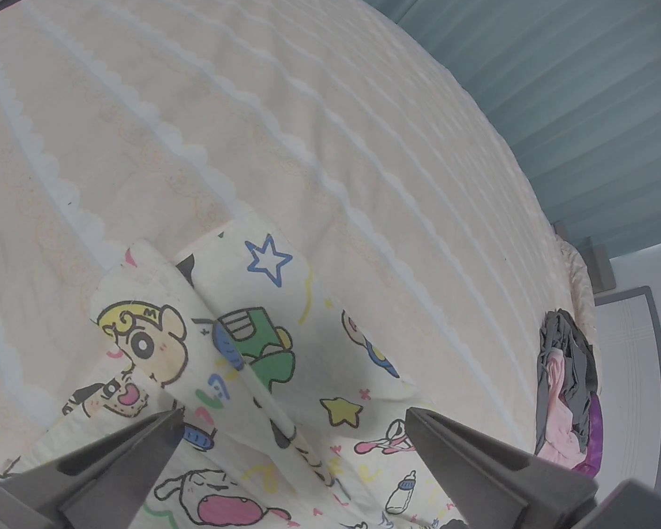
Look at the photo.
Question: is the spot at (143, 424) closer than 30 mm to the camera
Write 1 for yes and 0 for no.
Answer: 0

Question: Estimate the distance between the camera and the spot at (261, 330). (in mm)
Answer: 114

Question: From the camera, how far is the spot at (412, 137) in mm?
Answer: 316

